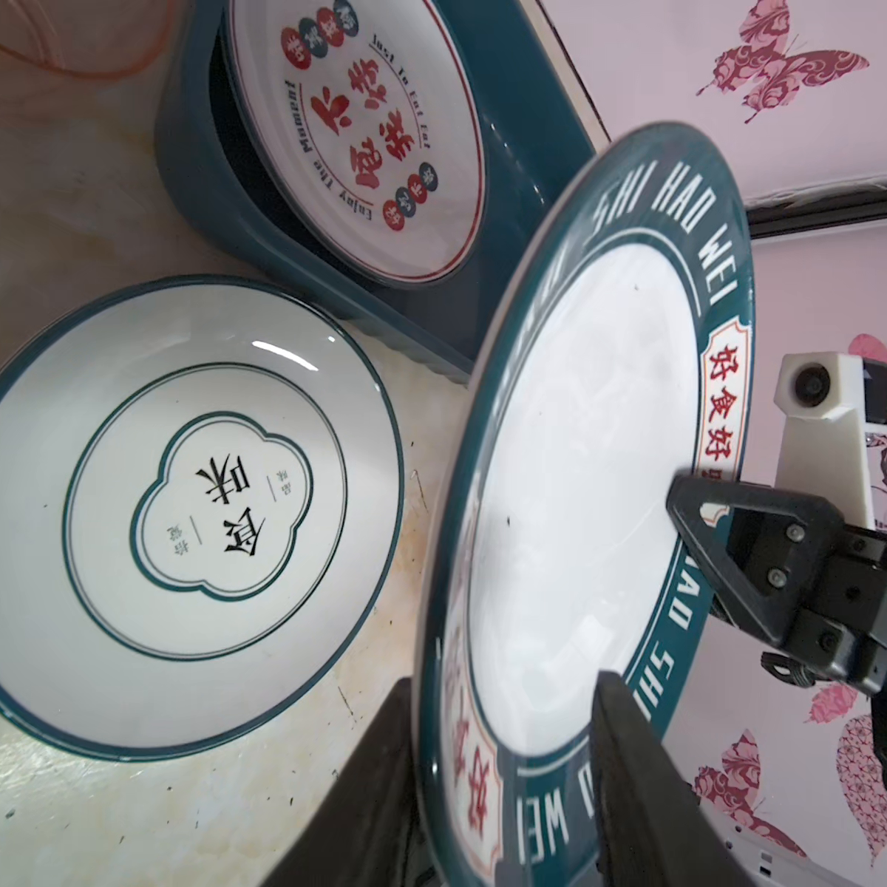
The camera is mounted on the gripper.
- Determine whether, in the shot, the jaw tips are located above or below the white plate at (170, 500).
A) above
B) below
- B) below
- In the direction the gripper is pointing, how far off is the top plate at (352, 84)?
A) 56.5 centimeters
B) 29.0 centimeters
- B) 29.0 centimeters
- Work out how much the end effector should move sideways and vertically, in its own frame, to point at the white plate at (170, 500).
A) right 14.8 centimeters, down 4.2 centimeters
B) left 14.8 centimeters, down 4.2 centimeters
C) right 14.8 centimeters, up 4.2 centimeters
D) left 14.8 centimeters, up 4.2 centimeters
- B) left 14.8 centimeters, down 4.2 centimeters
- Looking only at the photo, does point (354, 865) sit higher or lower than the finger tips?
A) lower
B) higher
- A) lower
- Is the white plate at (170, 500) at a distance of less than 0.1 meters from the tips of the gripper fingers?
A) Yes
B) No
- B) No
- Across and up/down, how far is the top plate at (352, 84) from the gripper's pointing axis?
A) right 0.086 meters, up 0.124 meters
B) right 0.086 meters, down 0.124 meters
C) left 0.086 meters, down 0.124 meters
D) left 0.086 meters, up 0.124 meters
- D) left 0.086 meters, up 0.124 meters
